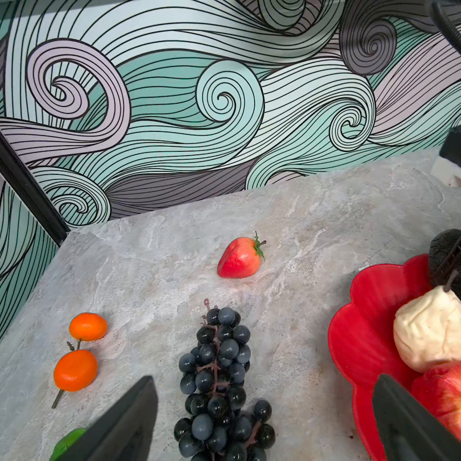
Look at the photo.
The width of the red strawberry is 6.5 centimeters.
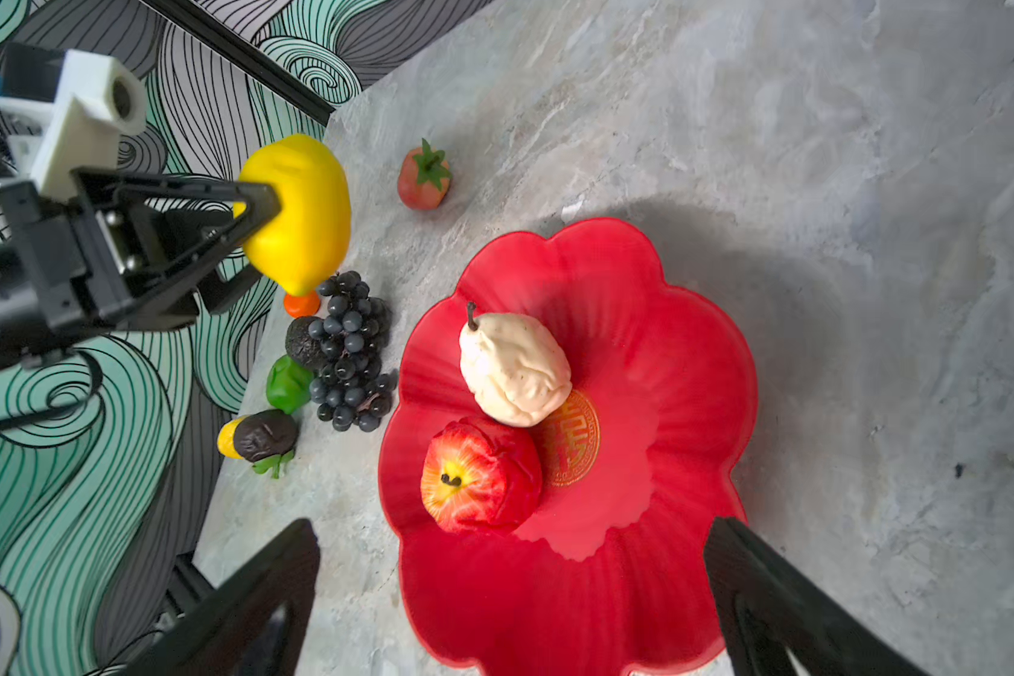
The width of the red toy strawberry is 5.4 centimeters.
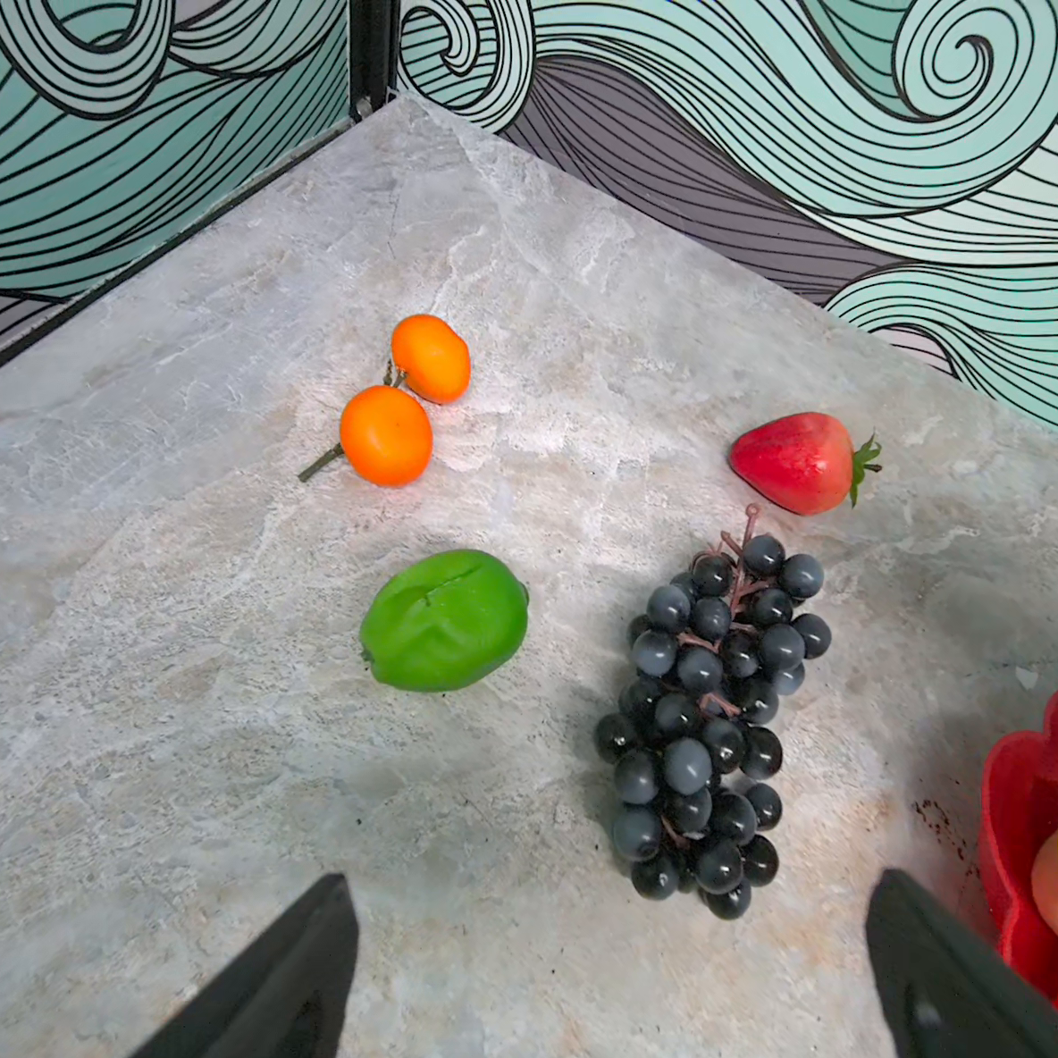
The width of the strawberry is 7.2 centimeters.
